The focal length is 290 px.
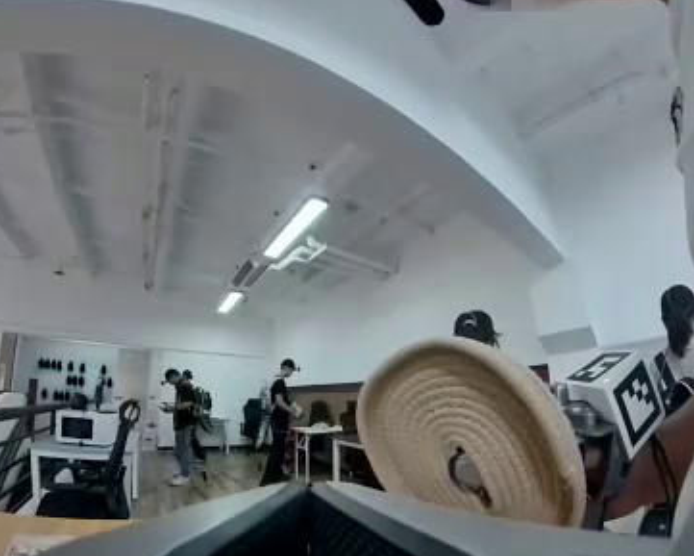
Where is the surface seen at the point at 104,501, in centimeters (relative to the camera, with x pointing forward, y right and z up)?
(101.9, -142.1, -127.1)

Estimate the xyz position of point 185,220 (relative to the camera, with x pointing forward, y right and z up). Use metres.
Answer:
(3.549, -2.106, 0.844)

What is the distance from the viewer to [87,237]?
3.69m

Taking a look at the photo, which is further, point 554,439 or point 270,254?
point 270,254

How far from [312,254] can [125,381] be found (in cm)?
491.2

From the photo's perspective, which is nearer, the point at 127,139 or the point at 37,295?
the point at 127,139

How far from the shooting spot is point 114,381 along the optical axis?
4.56 m

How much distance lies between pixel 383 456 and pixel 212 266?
16.505 feet

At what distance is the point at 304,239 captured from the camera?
10.889 ft

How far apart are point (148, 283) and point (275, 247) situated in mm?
3504

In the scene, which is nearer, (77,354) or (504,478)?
(504,478)

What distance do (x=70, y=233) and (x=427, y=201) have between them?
206.50 inches

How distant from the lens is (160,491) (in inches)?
91.82

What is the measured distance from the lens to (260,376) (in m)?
5.72

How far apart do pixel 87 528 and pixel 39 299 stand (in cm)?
634.4

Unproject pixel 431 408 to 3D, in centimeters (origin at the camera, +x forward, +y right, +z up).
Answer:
(19.8, 6.5, -9.3)

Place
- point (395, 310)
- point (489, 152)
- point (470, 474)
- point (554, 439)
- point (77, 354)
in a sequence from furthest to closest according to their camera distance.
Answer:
point (77, 354) → point (395, 310) → point (489, 152) → point (470, 474) → point (554, 439)

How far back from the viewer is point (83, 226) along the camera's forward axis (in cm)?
343.4

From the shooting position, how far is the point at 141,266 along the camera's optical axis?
15.551 feet

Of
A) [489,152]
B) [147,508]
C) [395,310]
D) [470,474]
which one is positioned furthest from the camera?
[395,310]

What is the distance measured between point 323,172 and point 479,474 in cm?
291.0

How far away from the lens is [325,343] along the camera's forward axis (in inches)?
182.27

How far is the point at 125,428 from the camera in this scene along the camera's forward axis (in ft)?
4.26
